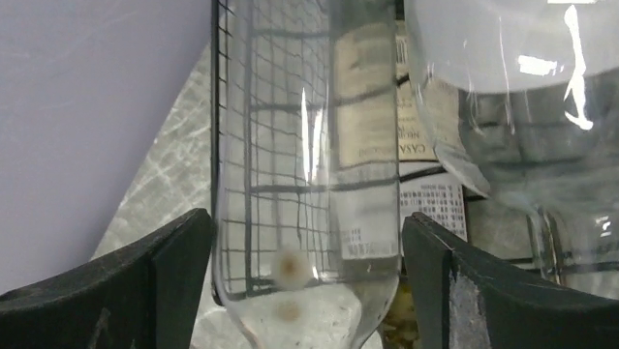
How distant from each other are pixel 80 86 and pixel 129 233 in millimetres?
143

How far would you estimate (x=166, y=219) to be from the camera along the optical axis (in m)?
0.391

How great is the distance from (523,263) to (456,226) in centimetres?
7.0

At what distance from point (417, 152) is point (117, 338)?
166mm

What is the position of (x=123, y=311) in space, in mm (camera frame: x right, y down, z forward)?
(-39, 29, 88)

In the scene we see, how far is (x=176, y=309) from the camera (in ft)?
0.388

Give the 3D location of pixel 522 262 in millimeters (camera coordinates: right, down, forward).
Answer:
(127, 53, 246)

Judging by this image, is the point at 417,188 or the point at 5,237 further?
the point at 5,237

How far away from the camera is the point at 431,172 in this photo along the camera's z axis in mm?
213

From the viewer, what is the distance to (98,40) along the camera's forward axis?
0.353 meters

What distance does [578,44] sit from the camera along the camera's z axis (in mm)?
143

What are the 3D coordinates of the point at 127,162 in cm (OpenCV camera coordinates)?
(-18.4, -1.2, 43.0)

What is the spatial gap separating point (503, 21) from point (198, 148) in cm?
29.4

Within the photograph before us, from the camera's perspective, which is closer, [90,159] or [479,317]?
[479,317]

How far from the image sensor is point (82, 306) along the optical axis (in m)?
0.075

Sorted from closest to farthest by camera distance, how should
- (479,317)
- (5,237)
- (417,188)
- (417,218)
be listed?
1. (479,317)
2. (417,218)
3. (417,188)
4. (5,237)

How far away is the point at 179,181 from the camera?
0.391 metres

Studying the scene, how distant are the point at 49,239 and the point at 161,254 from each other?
379mm

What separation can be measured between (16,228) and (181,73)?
0.206 m

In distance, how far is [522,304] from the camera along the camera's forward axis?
6.3 centimetres

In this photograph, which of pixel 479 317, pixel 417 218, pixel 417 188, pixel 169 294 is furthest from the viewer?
pixel 417 188

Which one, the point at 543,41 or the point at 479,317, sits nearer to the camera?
the point at 479,317

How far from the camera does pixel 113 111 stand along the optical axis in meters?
0.394
